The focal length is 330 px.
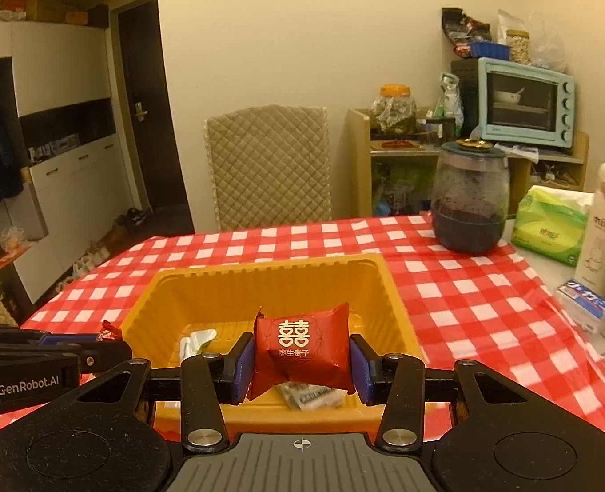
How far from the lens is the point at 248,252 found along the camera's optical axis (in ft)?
1.79

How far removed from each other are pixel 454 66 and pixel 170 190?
2.75 m

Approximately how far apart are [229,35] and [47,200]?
1695mm

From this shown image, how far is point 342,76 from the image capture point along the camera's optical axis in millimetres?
1191

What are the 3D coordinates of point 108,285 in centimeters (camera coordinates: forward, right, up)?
(48.2, -32.3, -6.3)

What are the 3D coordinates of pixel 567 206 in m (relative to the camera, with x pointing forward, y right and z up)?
(0.411, 0.430, 0.070)

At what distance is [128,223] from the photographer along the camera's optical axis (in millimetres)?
2701

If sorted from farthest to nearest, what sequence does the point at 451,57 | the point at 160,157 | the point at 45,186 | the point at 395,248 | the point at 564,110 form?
the point at 160,157
the point at 45,186
the point at 451,57
the point at 564,110
the point at 395,248

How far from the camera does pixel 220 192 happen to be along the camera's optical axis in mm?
1153

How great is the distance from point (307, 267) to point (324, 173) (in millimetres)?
828

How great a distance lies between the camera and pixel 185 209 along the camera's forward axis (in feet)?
9.96

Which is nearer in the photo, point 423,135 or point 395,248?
point 395,248

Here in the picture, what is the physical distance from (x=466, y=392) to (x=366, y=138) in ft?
3.09

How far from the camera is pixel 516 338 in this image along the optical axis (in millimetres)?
300

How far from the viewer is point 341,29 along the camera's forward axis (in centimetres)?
110.9

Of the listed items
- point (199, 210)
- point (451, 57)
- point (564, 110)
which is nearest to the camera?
point (564, 110)

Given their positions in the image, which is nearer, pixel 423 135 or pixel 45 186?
pixel 423 135

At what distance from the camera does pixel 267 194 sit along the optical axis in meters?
1.17

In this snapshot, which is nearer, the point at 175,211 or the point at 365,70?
the point at 365,70

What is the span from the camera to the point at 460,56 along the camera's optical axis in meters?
1.01

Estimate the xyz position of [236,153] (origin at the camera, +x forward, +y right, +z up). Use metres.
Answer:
(1.110, -0.227, 0.324)

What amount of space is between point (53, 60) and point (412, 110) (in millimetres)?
2500

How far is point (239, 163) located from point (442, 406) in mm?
1034
